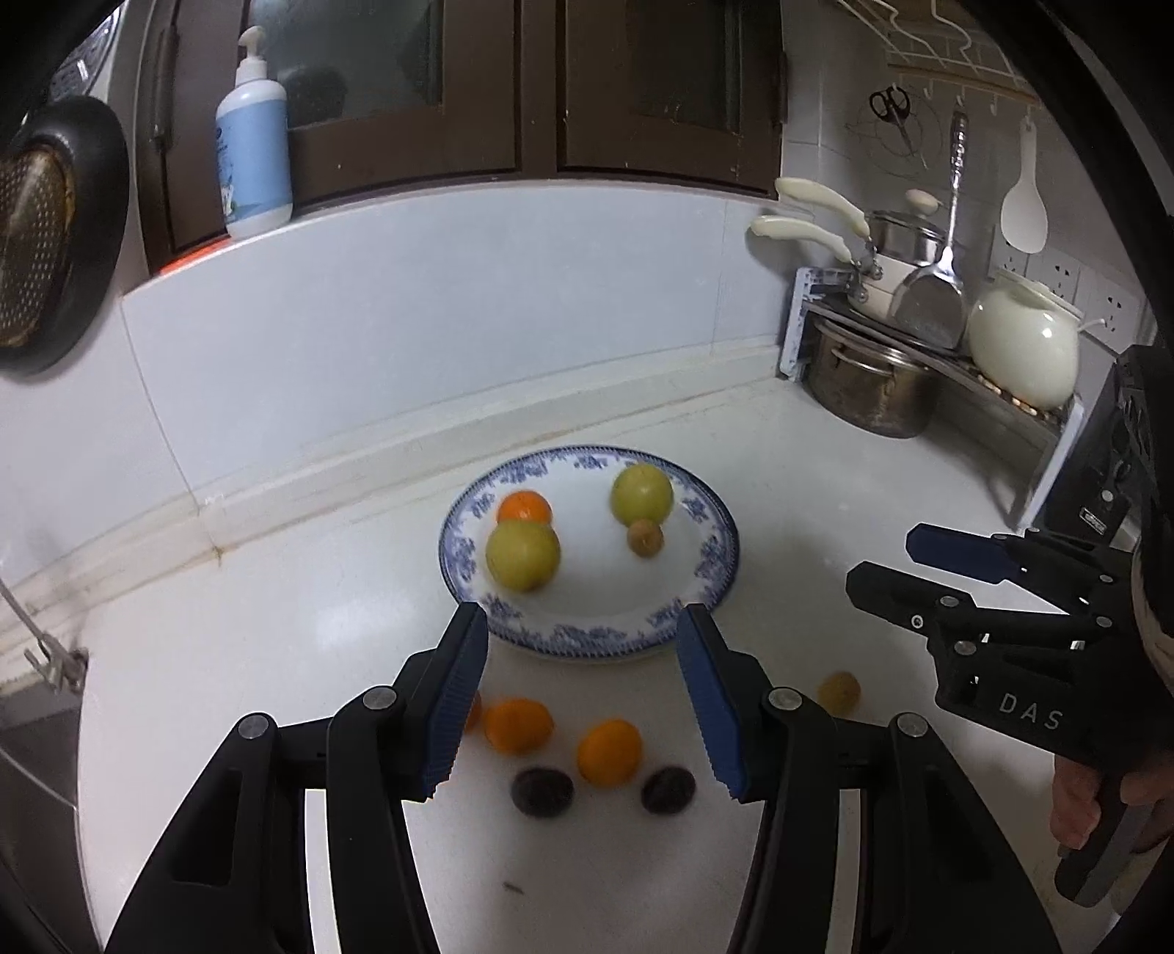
Q: Which one would be too big for the other's tight-fitting case, the dark round fruit at (544, 793) or the blue-and-white plate at (609, 604)?
A: the blue-and-white plate
Q: Would `dist(the yellow-green fruit at (523, 555)) < dist(the dark round fruit at (544, 793))` evaluate to true, with dist measured from the camera?
A: no
Q: Would the gripper need to open wider for the blue-and-white plate at (609, 604) than for the yellow-green fruit at (523, 555)?
A: yes
Q: If a printer prints this photo starting from its bottom edge, which of the yellow-green fruit at (523, 555) or the dark round fruit at (544, 793) gets printed first?
A: the dark round fruit
Q: If the gripper always grabs whichever remaining object is closest to the camera, would it grab the yellow-green fruit at (523, 555) earlier than the dark round fruit at (544, 793)?
A: no
